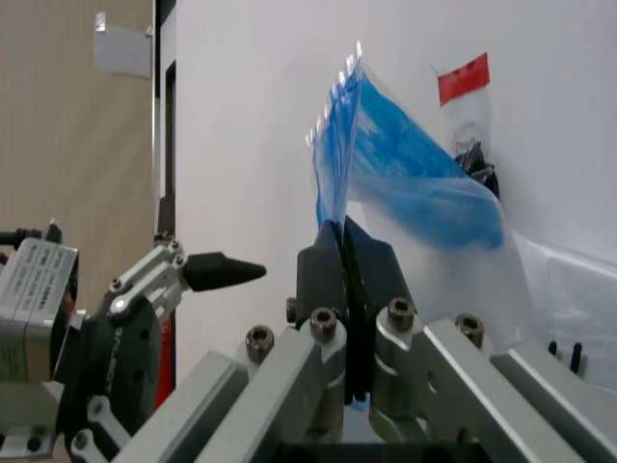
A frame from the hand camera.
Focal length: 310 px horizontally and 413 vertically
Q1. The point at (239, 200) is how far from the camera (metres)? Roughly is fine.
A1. 0.64 metres.

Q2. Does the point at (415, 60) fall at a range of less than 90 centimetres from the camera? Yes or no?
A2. Yes.

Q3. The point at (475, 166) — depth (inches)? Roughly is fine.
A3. 12 inches.

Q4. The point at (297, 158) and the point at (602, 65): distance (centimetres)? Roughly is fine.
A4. 36 centimetres.

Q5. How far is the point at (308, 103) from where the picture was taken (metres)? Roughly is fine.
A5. 0.50 metres.

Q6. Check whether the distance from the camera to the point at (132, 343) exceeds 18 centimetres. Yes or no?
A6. Yes.

